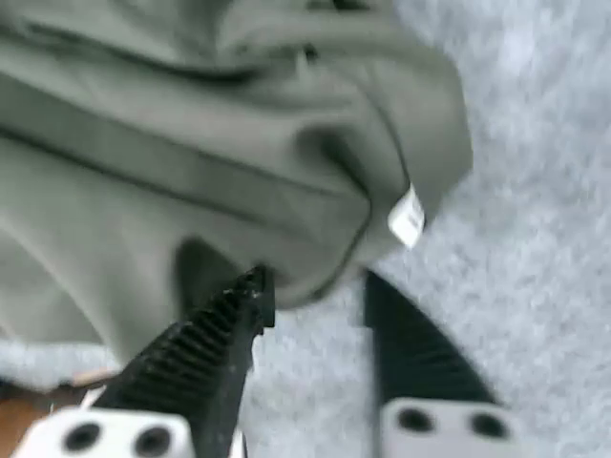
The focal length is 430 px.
1. Is the spot at pixel 300,220 further away from the camera than the spot at pixel 496,69? Reply YES or NO.
YES
2. What's farther from the viewpoint: the spot at pixel 321,270 or the spot at pixel 170,357? Use a full sentence.
From the camera's viewpoint, the farther of the spot at pixel 321,270 and the spot at pixel 170,357 is the spot at pixel 321,270.
3. For this image, determine the depth of the spot at pixel 516,54. Answer in a sentence.
The distance between the camera and the spot at pixel 516,54 comes out to 12.6 cm.
4. Distance of the spot at pixel 332,156 from the lens? Use a full sentence.
Along the camera's viewing axis, the spot at pixel 332,156 is 14.1 cm out.
